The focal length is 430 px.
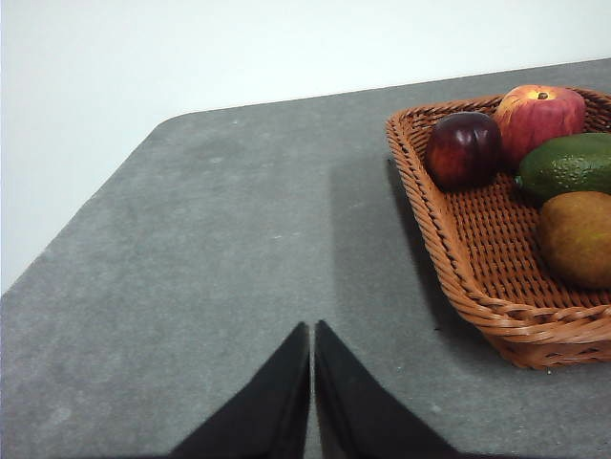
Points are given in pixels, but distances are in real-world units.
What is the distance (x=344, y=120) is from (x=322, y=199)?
22.1 cm

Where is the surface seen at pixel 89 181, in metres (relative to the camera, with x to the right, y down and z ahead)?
(-0.398, -0.087, 0.776)

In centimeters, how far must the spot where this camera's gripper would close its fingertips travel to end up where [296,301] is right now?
18.2

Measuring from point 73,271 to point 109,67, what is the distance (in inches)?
17.00

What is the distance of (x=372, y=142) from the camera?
51.9 cm

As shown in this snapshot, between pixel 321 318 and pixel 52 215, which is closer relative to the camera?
pixel 321 318

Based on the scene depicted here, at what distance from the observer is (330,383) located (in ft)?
0.290

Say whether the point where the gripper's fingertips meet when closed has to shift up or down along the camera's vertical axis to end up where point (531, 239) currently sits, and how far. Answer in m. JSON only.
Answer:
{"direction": "up", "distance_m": 0.023}

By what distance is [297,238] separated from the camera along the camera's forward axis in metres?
0.368

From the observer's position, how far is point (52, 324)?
317 millimetres

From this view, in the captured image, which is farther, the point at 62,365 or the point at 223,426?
the point at 62,365

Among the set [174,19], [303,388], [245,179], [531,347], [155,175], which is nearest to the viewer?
[303,388]

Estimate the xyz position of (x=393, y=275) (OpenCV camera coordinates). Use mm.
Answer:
(58, 33, 312)

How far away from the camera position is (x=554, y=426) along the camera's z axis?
0.684ft

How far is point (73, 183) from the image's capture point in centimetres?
77.7

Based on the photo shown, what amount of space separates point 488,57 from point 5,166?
2.714 ft

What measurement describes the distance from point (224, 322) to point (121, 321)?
0.077 m

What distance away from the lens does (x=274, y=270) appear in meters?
0.336

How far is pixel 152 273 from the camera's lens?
352 mm

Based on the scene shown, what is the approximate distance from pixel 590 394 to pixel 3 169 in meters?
0.888

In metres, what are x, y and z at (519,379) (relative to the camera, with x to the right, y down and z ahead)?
(0.110, 0.079, 0.231)

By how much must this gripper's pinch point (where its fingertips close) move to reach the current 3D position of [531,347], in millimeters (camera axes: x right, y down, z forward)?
(107, 28, 92)

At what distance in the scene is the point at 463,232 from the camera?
12.84 inches

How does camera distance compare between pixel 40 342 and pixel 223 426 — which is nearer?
pixel 223 426

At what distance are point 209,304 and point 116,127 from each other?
20.93 inches

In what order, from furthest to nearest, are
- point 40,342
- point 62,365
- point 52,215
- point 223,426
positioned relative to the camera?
point 52,215, point 40,342, point 62,365, point 223,426

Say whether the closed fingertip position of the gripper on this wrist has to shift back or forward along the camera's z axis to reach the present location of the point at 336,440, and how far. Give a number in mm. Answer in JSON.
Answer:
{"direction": "back", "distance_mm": 37}
